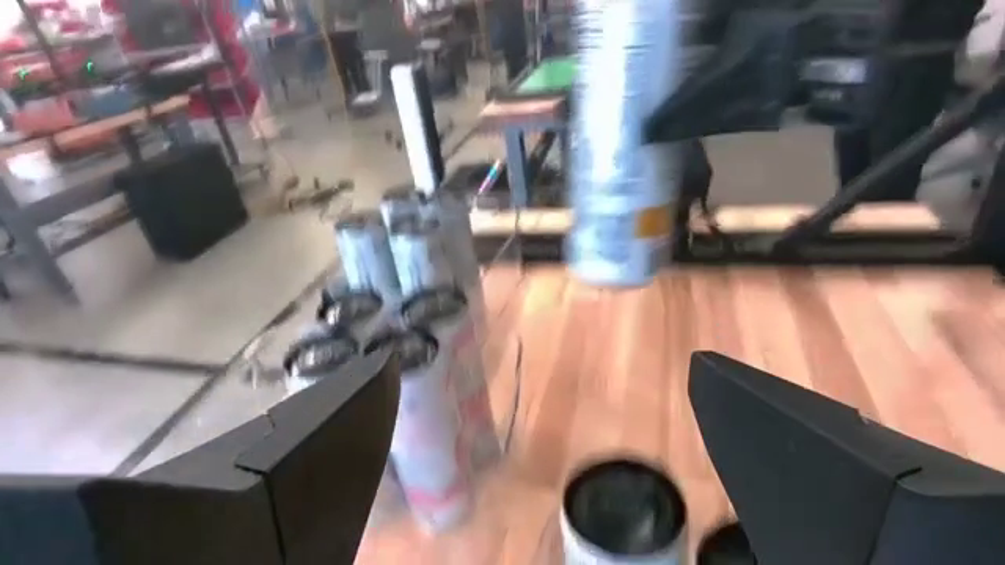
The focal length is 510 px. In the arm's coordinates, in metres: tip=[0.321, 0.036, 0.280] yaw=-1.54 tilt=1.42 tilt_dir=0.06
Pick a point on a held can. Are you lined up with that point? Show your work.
Held can: at (628, 142)
Going straight down, the gripper lands: below the image
Gap right in the image ≈ 0.050 m
Gap up in the image ≈ 0.163 m
Image right, in the arm's axes = (cos(yaw), sin(yaw)) = (cos(-1.54), sin(-1.54)) = (0.031, -1.000)
Image up, in the arm's axes = (-sin(yaw), cos(yaw)) = (1.000, 0.031)
Move = gap right × image right + gap up × image up = 0.050 × (0.031, -1.000) + 0.163 × (1.000, 0.031) = (0.165, -0.045) m
New position = tip + move = (0.321, 0.036) + (0.165, -0.045) = (0.486, -0.009) m
Distance to move = √(0.165² + (-0.045)²) = 0.171 m
Lined up (within 0.02 m)? 0.171 ≥ 0.02, so no
